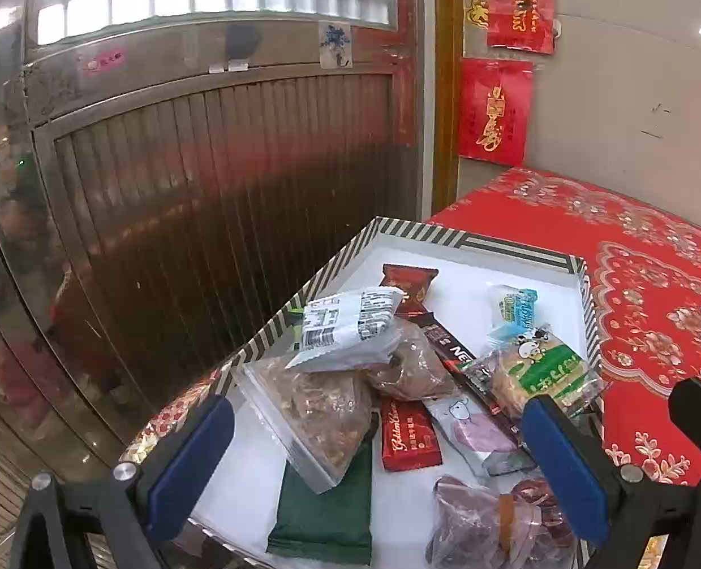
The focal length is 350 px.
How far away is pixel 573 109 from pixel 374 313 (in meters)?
0.73

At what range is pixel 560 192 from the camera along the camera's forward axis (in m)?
0.55

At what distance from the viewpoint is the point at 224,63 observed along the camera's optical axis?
1.165 feet

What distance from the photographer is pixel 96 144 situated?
0.28m

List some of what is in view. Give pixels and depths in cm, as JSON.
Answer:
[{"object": "blue candy", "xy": [512, 307], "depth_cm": 25.0}, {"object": "green packet", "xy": [326, 507], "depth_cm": 15.3}, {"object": "metal door", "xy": [184, 163], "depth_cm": 38.1}, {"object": "green-white cracker pack", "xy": [546, 372], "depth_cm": 15.7}, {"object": "striped-rim white tray", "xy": [518, 247], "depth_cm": 31.1}, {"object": "red bar", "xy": [411, 437], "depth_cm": 18.7}]

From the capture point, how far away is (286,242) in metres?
0.57

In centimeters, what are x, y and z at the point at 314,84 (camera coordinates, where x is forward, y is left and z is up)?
(48.2, 6.2, 31.6)

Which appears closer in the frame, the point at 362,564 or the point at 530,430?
the point at 530,430

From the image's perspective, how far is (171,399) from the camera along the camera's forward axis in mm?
464

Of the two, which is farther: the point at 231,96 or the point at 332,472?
the point at 231,96

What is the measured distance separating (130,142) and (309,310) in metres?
0.31

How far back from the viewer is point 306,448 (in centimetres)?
16.3

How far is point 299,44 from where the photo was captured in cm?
42.1

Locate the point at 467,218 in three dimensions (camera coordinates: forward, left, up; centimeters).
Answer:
(44.9, -15.8, 9.1)

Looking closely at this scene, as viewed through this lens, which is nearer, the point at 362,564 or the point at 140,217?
the point at 362,564

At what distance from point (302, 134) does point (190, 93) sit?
20.5 cm

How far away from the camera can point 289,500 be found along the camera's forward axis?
156 millimetres

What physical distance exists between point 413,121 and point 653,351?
672 mm
